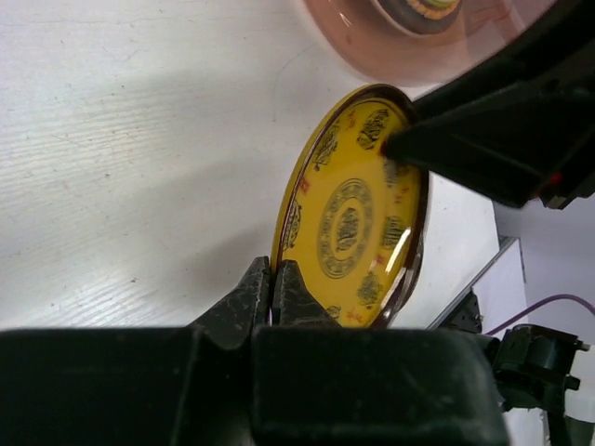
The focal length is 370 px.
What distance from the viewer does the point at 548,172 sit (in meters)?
0.18

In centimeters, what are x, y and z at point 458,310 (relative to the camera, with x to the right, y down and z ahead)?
(23.7, 11.9, 51.2)

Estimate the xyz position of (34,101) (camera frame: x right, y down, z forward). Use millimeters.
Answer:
(-144, -70, 203)

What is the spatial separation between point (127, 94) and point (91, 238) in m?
0.10

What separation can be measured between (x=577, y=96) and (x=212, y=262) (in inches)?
9.19

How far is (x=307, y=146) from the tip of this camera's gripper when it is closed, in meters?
0.05

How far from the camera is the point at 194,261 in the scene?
26.6cm

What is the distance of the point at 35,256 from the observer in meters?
0.20

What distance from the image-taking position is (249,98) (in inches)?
11.53

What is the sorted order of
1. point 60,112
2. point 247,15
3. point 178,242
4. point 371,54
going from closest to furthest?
point 60,112 → point 178,242 → point 247,15 → point 371,54

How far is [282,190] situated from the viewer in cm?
31.6

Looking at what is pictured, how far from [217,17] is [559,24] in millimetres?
218

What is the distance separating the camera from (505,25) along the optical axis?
0.49 meters

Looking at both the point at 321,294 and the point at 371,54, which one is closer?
the point at 321,294

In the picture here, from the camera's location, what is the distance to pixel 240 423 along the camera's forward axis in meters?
0.07

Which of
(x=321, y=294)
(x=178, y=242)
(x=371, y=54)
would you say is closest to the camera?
(x=321, y=294)

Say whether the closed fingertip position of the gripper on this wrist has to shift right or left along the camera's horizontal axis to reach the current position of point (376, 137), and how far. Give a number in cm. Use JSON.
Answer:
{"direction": "right", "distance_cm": 5.1}

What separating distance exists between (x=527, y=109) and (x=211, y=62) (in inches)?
8.24

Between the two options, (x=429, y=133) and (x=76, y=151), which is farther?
(x=76, y=151)

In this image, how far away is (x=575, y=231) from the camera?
584mm

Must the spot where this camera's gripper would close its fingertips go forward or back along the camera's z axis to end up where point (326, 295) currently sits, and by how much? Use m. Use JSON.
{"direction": "forward", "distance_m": 0.044}

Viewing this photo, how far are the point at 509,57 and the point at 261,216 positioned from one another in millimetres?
196

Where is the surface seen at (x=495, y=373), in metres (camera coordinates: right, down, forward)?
(0.232, 0.166, 0.407)

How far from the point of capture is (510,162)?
18.7 cm

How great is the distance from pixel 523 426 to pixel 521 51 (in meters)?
0.80

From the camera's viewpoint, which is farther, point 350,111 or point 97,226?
point 97,226

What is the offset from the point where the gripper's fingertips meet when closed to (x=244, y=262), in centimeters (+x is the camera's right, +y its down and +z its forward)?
(-3.1, 1.2, 14.4)
